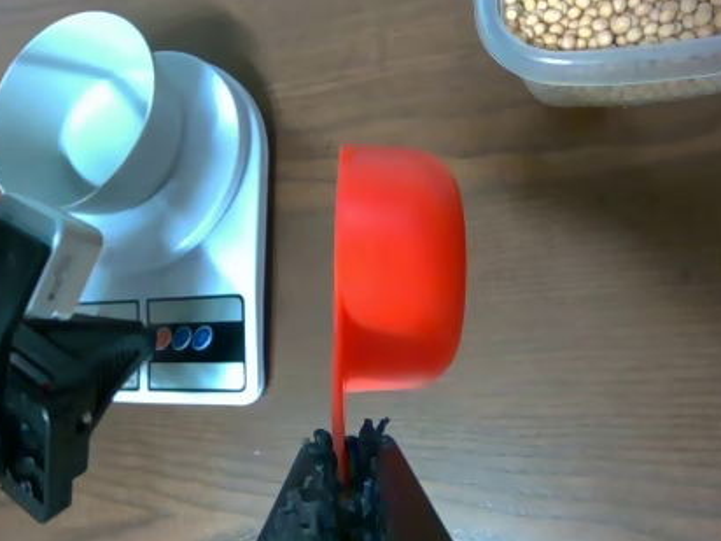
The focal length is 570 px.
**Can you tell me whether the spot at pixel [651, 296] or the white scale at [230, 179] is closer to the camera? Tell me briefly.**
The spot at pixel [651, 296], it seems.

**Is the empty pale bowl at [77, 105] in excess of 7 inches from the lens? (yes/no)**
yes

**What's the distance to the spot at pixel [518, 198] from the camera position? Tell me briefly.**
Depth: 12.1 inches.

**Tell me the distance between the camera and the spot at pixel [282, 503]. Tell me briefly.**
It's 3.0 inches away.

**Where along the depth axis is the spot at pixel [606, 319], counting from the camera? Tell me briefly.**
Depth: 11.1 inches.

